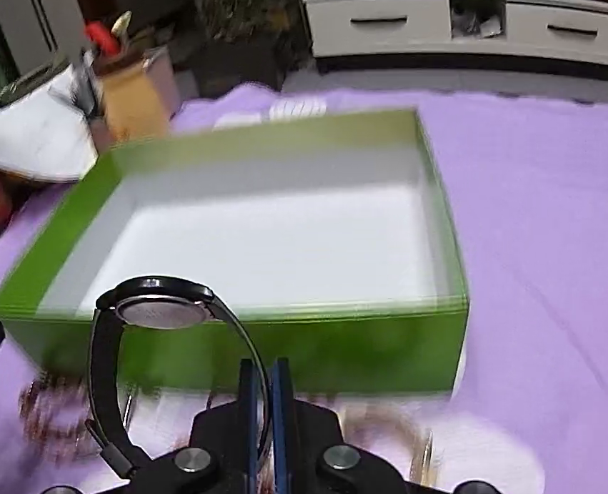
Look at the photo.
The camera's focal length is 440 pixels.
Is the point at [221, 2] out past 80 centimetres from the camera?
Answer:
yes
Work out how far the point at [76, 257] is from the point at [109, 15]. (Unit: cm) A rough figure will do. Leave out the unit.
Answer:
268
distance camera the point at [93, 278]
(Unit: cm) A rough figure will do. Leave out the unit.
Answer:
34
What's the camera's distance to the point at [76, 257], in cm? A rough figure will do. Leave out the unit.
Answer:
32
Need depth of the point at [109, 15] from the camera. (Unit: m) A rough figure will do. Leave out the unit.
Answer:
2.30
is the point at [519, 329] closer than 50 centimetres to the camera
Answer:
yes
